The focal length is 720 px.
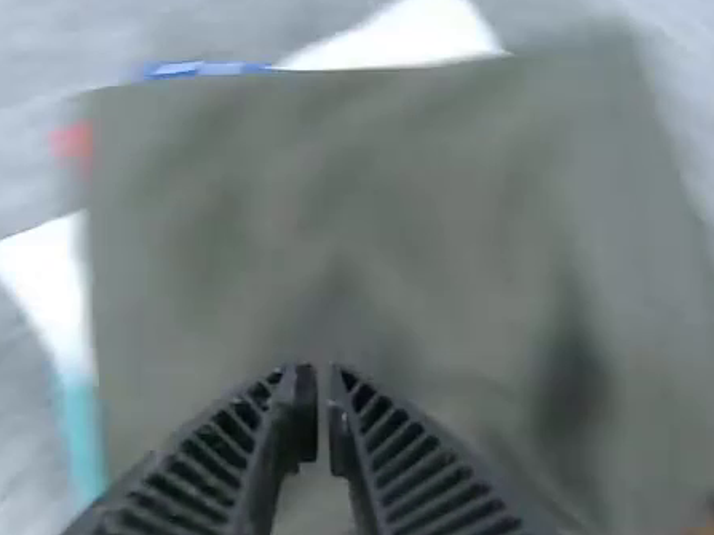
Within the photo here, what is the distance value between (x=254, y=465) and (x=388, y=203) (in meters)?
0.152

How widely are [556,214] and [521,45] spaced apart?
0.265ft

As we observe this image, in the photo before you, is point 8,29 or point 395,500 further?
point 8,29

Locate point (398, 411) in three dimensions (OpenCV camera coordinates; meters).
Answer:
(0.007, 0.023, 0.114)

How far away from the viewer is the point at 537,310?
0.809ft

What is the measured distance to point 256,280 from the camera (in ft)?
0.758

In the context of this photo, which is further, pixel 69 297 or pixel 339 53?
pixel 339 53

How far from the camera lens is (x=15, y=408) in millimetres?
263

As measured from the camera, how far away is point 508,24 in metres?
0.291

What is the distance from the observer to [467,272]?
24.6cm

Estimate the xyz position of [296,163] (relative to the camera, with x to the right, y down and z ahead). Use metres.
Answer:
(-0.020, -0.034, 0.236)

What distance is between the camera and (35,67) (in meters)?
0.278

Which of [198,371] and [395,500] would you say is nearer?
[395,500]

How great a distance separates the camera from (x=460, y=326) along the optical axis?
244 mm

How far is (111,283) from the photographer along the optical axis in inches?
8.63

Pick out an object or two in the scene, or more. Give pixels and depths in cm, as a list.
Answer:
- folded dark olive shirt (392,202): 24.4 cm

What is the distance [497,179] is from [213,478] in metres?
0.175

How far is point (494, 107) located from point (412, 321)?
0.079 m
